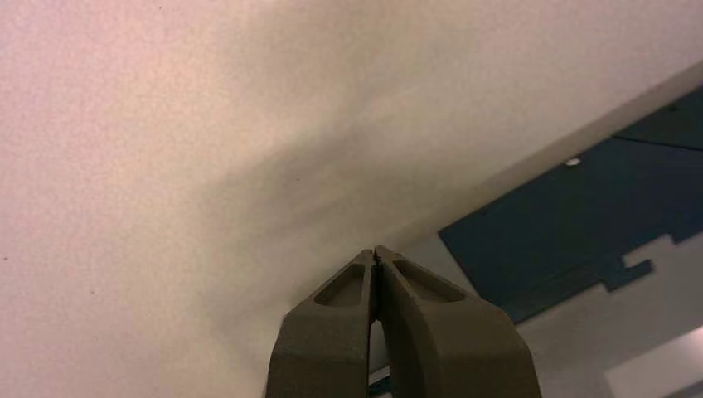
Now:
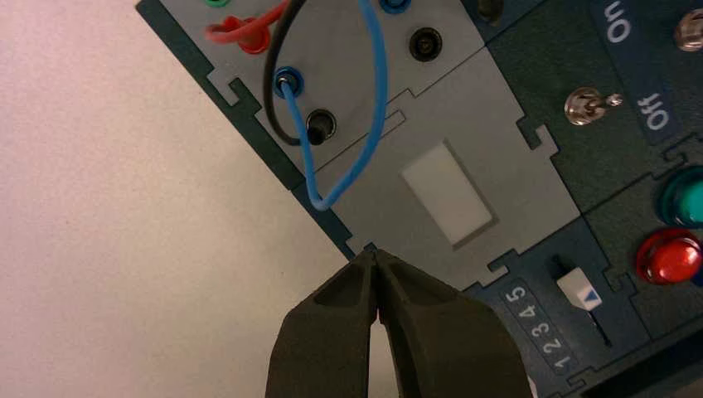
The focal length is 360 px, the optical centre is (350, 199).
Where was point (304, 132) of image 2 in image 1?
moved
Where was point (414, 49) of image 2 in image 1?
moved
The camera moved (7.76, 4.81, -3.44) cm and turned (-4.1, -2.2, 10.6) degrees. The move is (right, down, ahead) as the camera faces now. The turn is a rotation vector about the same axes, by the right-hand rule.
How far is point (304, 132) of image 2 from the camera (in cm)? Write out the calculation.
In image 1: it moved, so can't triangulate
Estimated depth ≈ 15.8 cm
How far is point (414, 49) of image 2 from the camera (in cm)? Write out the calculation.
In image 1: it moved, so can't triangulate
Estimated depth ≈ 14.8 cm
